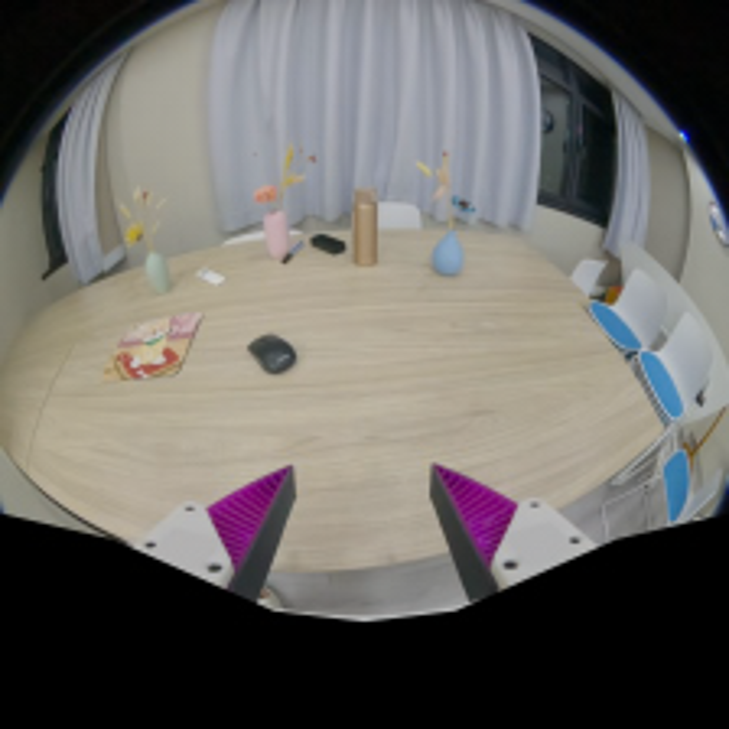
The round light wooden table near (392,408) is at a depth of 426 millimeters.
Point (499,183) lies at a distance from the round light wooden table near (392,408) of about 1453 millimeters.
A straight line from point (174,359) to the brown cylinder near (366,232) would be 543 millimeters long.
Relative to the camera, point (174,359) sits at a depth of 479 millimeters.
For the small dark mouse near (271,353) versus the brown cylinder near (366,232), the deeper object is the brown cylinder.
